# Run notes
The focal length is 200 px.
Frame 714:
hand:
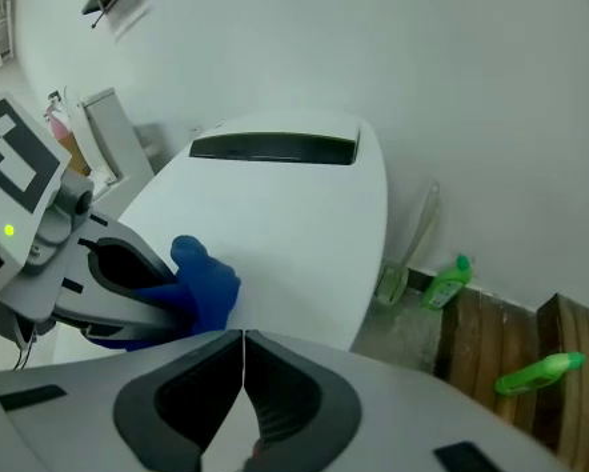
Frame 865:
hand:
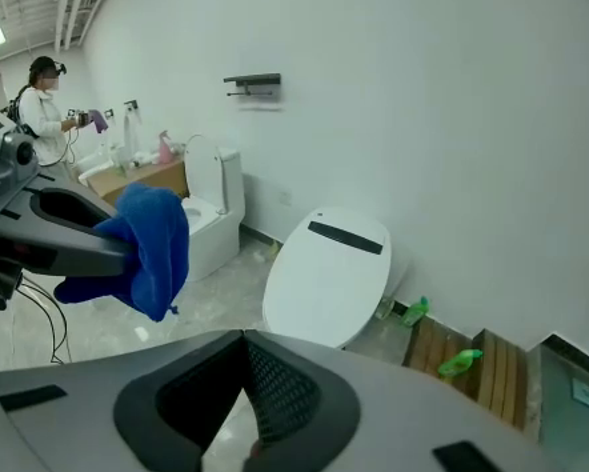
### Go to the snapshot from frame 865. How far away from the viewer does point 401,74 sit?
~23.4 inches.

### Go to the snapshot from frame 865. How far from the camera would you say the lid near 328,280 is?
~29.1 inches.

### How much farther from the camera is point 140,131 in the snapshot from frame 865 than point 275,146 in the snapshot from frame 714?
63.7 inches.

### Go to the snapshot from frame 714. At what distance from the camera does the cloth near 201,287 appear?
~4.9 inches.

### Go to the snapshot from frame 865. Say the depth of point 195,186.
~51.3 inches.

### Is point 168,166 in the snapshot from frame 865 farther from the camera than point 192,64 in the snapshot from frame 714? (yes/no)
Yes.

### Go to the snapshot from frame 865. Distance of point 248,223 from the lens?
~62.9 inches.

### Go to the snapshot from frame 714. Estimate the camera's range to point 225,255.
~8.0 inches.

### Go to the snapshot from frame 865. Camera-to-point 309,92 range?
~32.1 inches.

